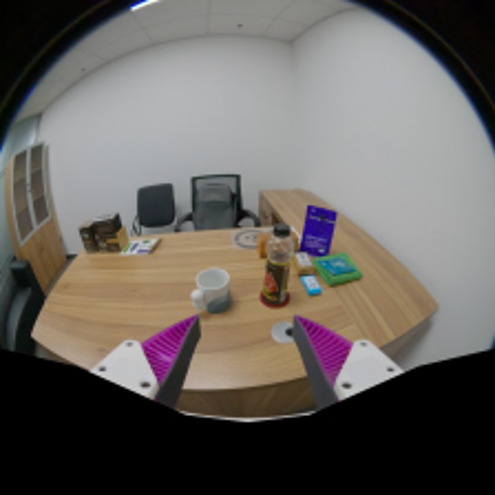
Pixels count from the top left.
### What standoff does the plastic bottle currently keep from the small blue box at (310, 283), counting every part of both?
0.081m

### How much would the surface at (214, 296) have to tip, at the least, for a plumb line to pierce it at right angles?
89°

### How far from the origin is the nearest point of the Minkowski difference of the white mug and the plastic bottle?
0.088m

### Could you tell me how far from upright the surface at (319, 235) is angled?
12°

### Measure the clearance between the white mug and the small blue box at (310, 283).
0.232m

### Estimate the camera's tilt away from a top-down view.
59°

